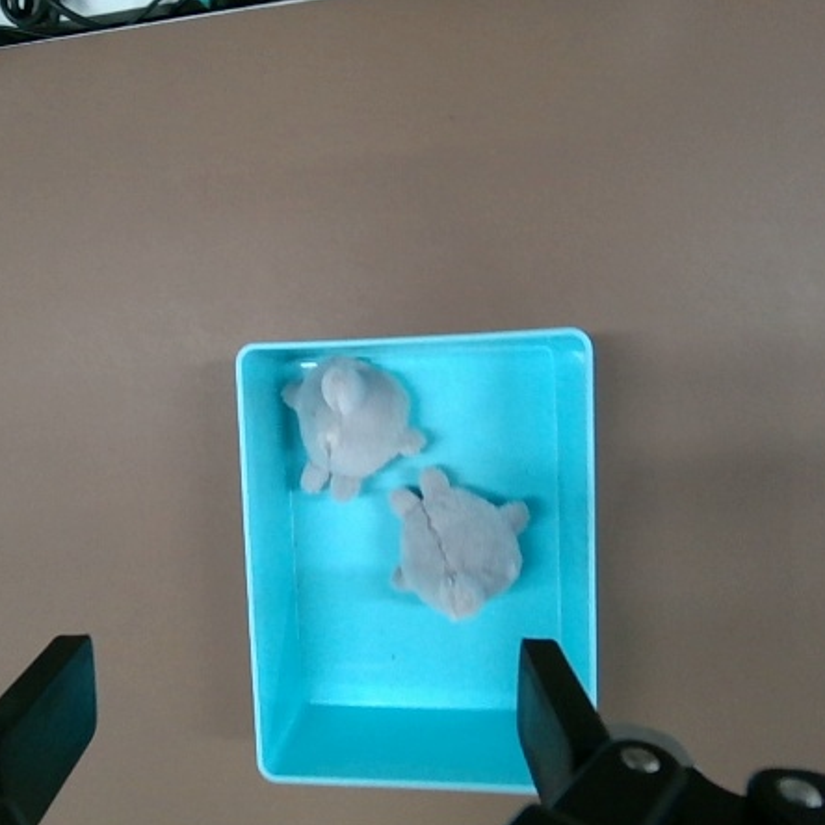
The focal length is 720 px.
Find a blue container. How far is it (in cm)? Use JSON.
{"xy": [376, 690], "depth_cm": 61.2}
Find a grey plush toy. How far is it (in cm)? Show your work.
Location: (459, 549)
Edge pixels: (403, 528), (519, 574)
Size in pixels = √((519 - 403)² + (574 - 528)²) = 125 px
Physical size ≈ 9.3 cm
Depth = focal length × physical size / size in pixels = 720 × 9.3 / 125 = 53.6 cm
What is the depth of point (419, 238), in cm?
57.7
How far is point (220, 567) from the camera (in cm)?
62.2
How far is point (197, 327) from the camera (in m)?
0.607
